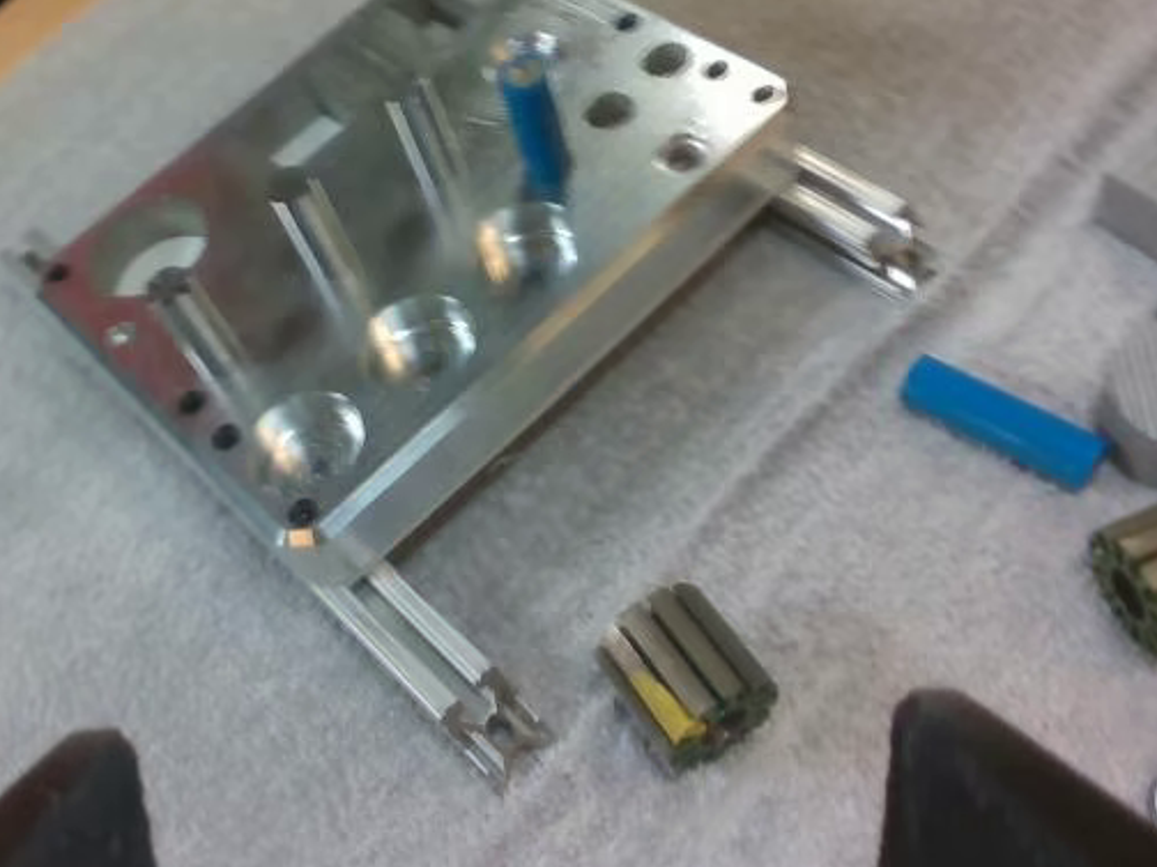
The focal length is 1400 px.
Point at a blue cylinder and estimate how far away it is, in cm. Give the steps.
Location: (985, 412)
Opposite edges: (910, 375), (1095, 468)
Size in pixels = √((1095 − 910)² + (468 − 375)²) = 207 px
True size ≈ 6.2 cm
Distance = focal length × true size / size in pixels = 1400 × 6.2 / 207 = 41.9 cm
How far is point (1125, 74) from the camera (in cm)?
51.9
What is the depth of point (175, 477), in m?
0.528
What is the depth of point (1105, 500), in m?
0.436
